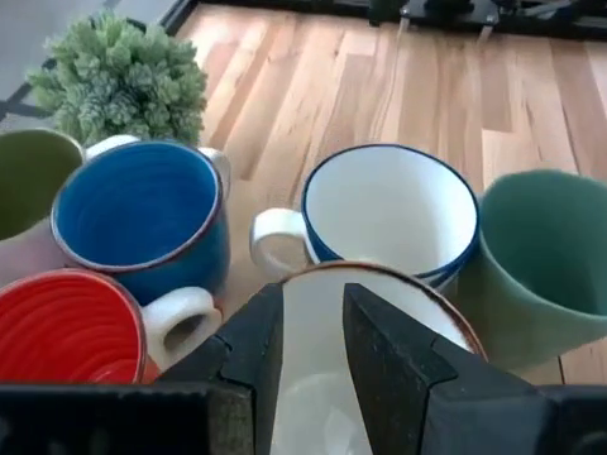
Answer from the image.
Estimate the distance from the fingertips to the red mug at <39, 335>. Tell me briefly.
15.5 centimeters away.
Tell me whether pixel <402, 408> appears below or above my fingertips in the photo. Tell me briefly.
Pixel <402, 408> appears below the fingertips in the photo.
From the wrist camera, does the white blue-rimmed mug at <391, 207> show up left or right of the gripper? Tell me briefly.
Right for the white blue-rimmed mug at <391, 207>.
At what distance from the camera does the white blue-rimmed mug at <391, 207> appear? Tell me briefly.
Maybe 20.7 centimeters.
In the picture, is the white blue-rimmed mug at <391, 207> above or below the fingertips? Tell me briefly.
The white blue-rimmed mug at <391, 207> appears above the fingertips in the picture.
